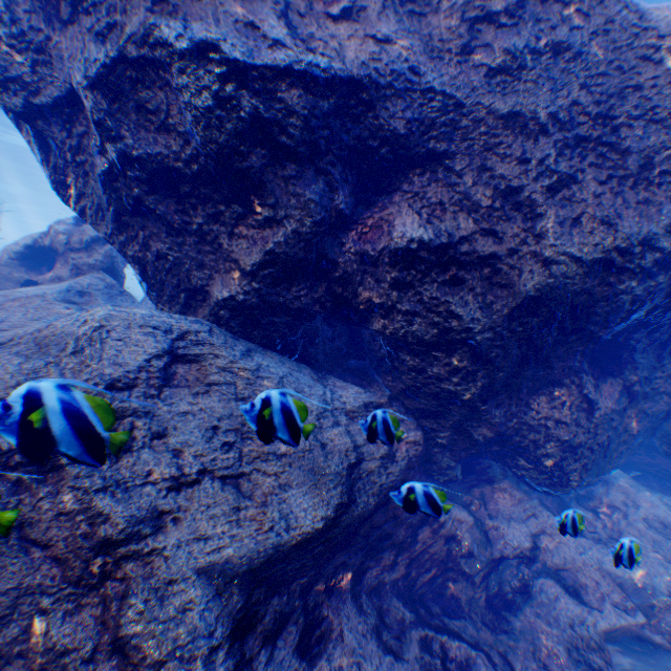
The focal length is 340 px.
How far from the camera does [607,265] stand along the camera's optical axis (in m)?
3.25

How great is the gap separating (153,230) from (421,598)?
5636 mm

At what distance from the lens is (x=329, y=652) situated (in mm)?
3086

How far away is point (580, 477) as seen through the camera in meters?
4.70

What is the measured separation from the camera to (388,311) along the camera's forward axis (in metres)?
3.61

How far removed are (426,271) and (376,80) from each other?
1.79 meters

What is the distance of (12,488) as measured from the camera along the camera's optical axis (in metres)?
2.57

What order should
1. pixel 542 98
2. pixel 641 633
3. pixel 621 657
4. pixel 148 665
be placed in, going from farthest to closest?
pixel 641 633 → pixel 621 657 → pixel 542 98 → pixel 148 665

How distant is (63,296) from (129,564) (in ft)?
13.1

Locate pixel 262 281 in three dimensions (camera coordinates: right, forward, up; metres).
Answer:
(-0.76, 3.48, 0.56)

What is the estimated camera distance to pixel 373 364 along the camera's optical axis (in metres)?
4.75

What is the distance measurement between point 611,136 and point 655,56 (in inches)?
29.6

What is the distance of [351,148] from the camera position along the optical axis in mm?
3299

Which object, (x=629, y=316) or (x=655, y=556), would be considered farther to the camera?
(x=655, y=556)

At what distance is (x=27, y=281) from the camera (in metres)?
6.12

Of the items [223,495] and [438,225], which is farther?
[438,225]

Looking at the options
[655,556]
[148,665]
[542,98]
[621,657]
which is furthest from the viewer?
[655,556]

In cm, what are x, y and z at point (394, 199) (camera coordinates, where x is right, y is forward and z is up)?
(63, 356, 144)

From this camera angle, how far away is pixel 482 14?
3.17m

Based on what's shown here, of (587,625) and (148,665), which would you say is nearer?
(148,665)

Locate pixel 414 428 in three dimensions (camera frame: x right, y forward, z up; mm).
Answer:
(1013, 4293, -1187)

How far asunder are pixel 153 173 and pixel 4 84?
1.54m

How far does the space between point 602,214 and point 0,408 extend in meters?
4.87
